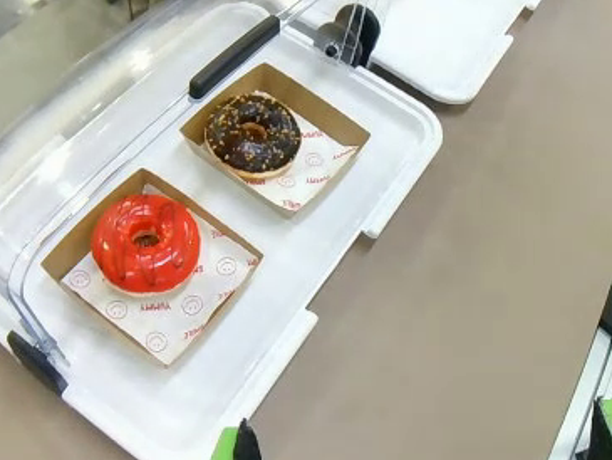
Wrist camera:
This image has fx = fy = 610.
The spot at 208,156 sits 55 cm from the camera.
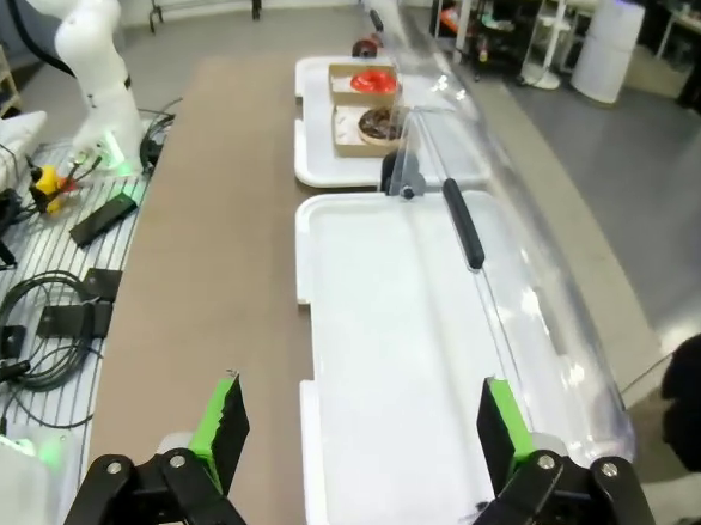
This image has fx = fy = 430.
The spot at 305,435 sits 40 cm from the camera.
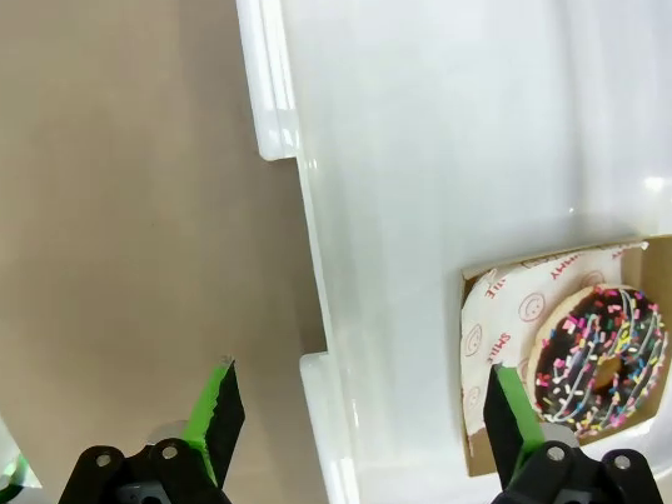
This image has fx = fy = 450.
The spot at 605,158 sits 22 cm from the camera.
